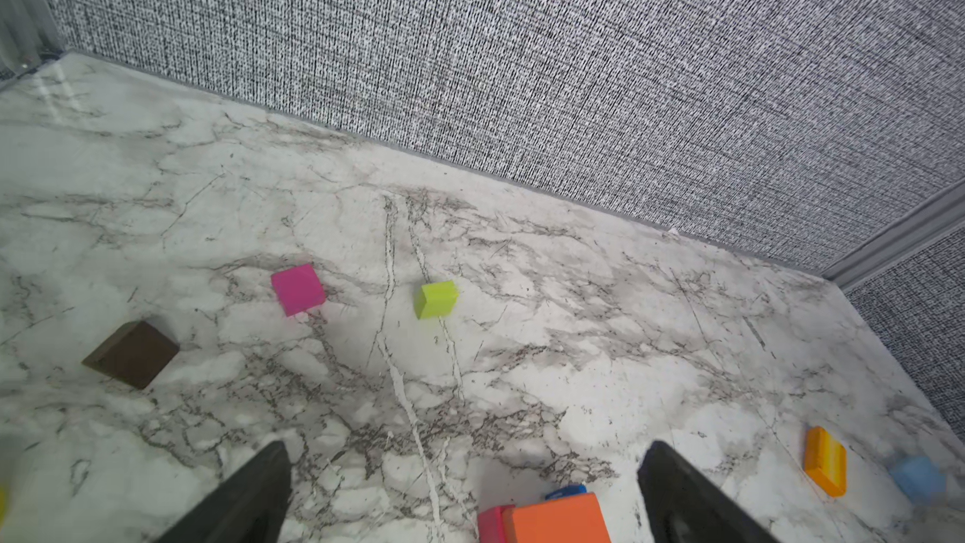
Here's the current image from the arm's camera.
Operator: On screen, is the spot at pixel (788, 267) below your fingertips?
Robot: no
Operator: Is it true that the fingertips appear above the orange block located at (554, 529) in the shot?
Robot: yes
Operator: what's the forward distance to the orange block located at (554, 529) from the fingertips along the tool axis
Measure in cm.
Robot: 5 centimeters
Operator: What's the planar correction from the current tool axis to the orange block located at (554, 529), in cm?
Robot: 5 centimeters to the right; 13 centimeters down
